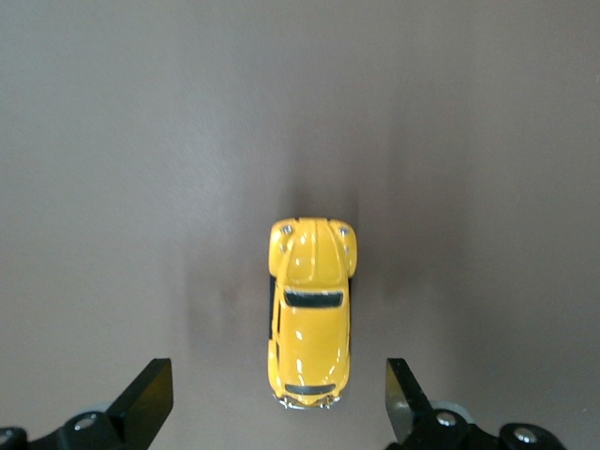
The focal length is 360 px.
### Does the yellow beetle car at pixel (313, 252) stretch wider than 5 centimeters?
Nope.

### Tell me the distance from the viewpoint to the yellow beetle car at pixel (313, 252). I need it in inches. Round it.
Around 7 inches.

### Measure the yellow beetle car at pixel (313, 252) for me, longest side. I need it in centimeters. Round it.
Around 10 centimeters.

